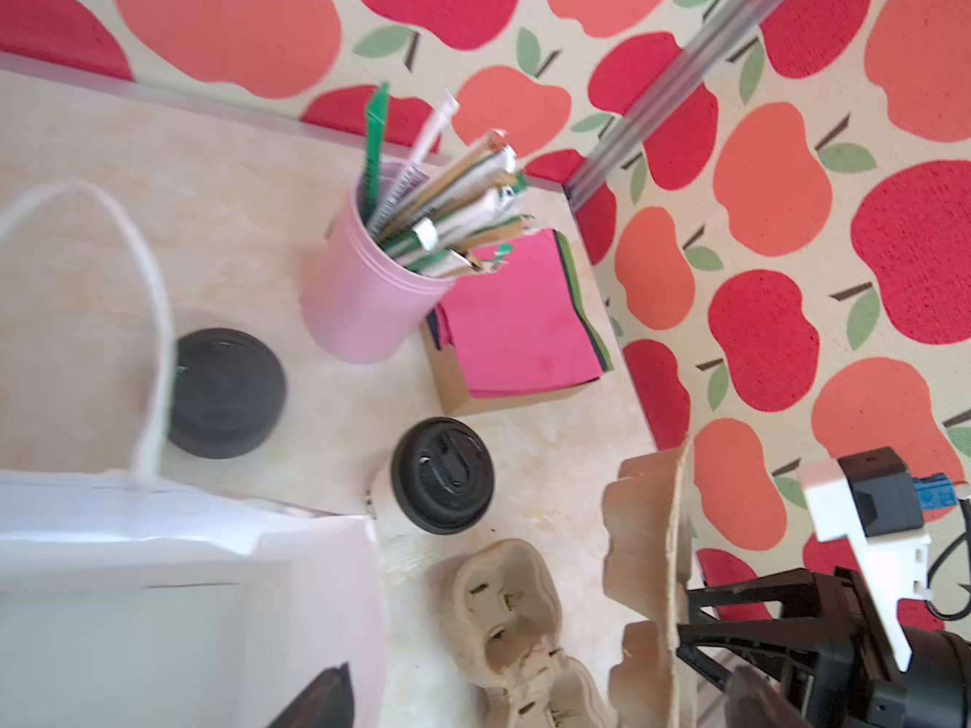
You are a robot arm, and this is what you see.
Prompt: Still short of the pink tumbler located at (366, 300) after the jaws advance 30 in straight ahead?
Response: No

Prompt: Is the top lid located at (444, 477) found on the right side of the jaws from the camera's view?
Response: No

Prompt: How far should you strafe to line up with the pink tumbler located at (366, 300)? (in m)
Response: Looks like 0.144 m to the left.

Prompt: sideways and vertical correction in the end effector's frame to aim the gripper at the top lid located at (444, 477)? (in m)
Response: The gripper should go 0.073 m to the left and 0.126 m down.

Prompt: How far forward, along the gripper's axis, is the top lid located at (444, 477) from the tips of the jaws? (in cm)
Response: Around 25.3 cm forward.

